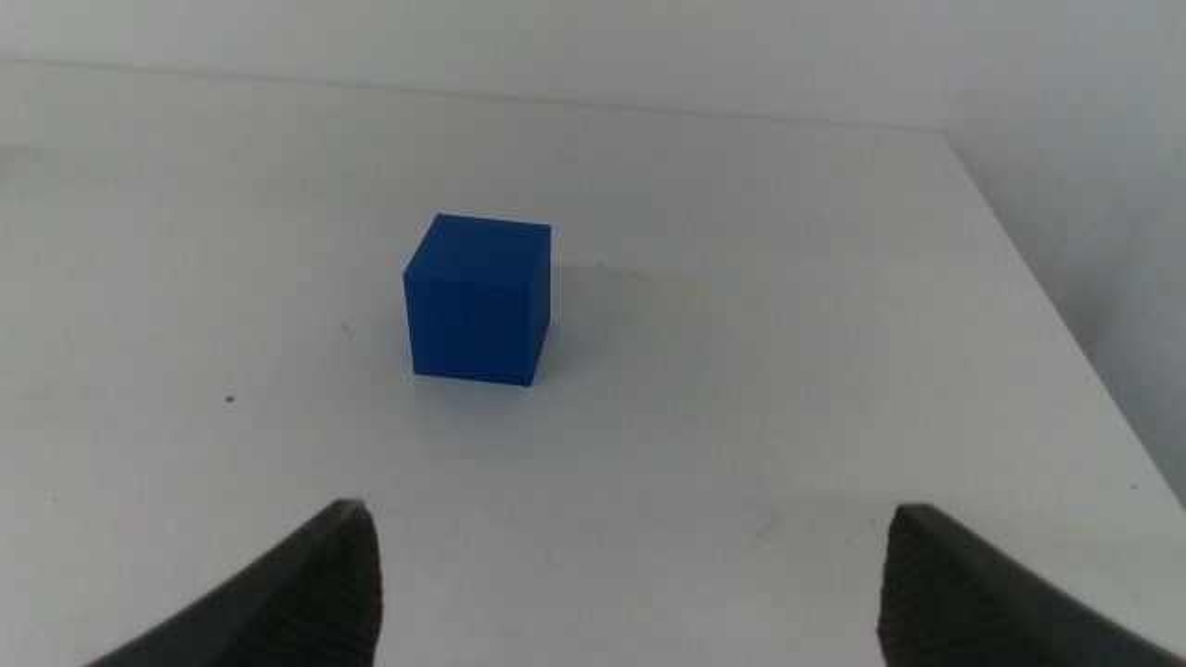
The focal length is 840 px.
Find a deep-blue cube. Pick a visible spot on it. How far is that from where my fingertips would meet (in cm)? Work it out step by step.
Where the fingertips would meet: at (640, 555), depth ≈ 11.9 cm
Deep-blue cube: at (479, 267), depth ≈ 34.5 cm
Forward = object depth - fingertip depth = 34.5 - 11.9 = 22.6 cm
Right of the fingertips ≈ -5.4 cm
Down from the fingertips ≈ -5.8 cm
Distance = √(forward² + right² + down²) = √(22.6² + (-5.4)² + (-5.8)²) = 23.9 cm
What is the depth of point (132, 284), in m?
0.406
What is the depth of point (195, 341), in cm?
37.5
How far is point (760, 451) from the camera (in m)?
0.345
